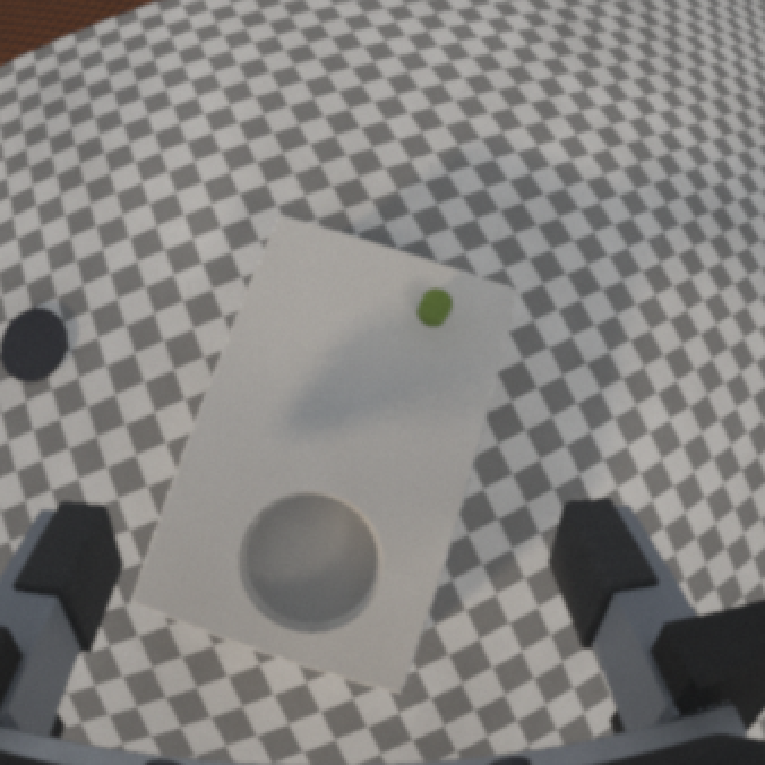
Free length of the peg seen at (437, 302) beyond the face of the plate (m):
0.006
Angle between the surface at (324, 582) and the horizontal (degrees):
0
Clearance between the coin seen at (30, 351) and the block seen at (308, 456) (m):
0.055
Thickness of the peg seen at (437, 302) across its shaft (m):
0.007
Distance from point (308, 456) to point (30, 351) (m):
0.099
